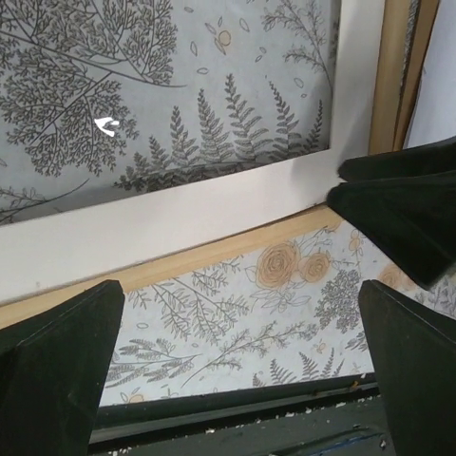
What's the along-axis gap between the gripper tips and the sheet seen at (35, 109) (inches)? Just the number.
3.2
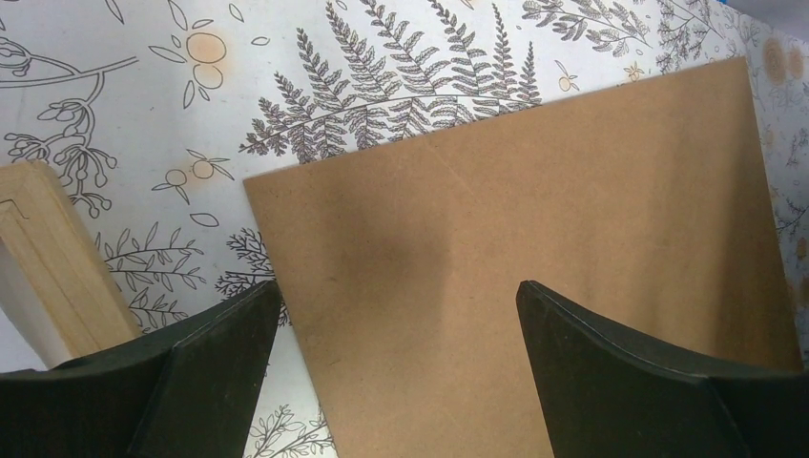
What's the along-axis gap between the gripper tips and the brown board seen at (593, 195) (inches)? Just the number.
3.4
